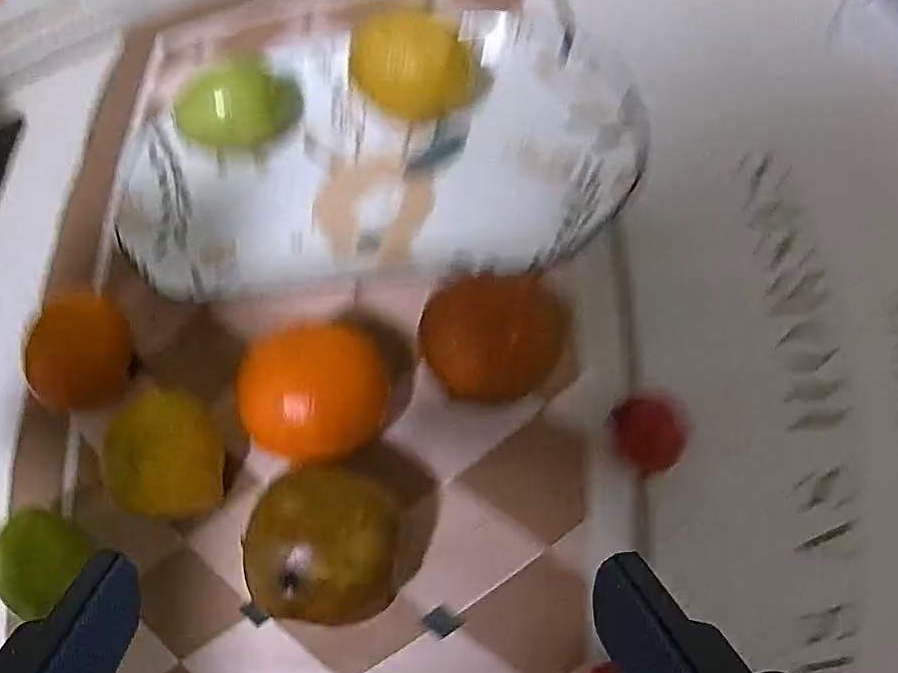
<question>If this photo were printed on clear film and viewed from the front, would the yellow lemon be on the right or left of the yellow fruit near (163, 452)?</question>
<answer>Right.</answer>
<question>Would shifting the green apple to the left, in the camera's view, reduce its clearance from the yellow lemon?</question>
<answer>No.</answer>
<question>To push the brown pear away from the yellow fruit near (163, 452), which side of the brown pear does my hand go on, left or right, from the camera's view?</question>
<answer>Left.</answer>
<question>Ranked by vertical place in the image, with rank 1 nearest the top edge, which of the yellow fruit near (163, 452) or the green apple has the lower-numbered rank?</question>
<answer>The green apple.</answer>
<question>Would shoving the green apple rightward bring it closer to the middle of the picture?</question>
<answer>Yes.</answer>
